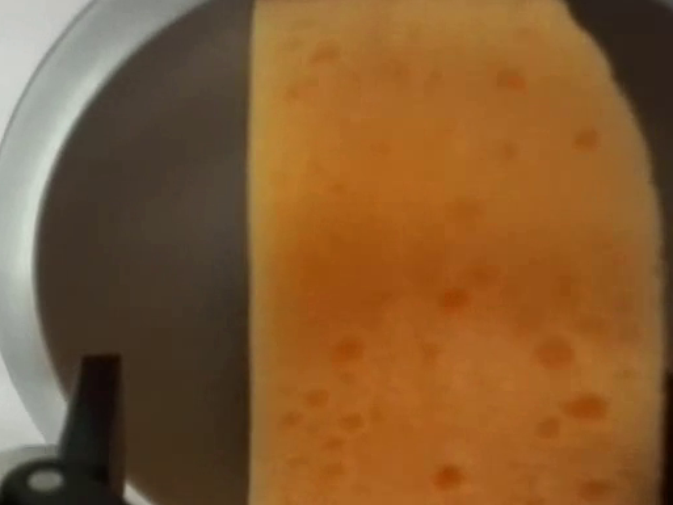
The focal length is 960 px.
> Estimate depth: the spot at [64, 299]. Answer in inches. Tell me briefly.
It's roughly 7.4 in from the lens.
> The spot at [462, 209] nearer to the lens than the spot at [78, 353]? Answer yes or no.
Yes
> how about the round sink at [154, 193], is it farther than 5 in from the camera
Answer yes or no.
Yes
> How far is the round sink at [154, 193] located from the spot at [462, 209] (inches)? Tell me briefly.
2.6 in or so.
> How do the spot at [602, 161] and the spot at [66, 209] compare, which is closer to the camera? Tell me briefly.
The spot at [602, 161] is nearer.
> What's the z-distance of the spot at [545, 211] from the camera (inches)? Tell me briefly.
It's 5.3 in away.
